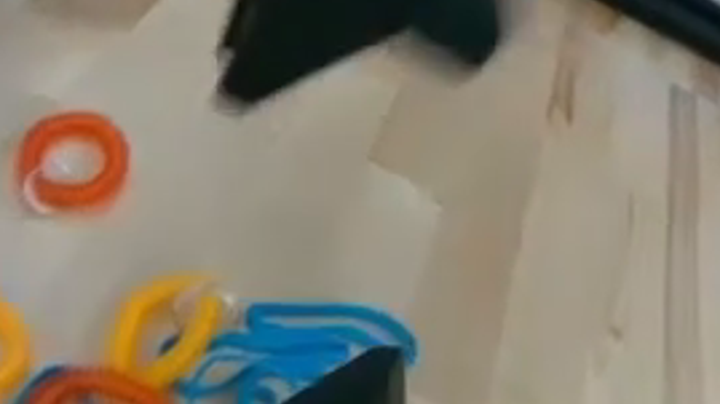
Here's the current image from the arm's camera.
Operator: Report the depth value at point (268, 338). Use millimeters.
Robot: Maybe 348 mm.
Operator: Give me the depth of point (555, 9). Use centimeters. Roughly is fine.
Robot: Depth: 60 cm.
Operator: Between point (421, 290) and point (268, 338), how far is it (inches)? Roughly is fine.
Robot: approx 3 in
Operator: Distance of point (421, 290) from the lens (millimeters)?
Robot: Its depth is about 392 mm.
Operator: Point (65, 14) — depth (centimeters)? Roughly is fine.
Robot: It's about 44 cm away.
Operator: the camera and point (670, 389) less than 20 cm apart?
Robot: no
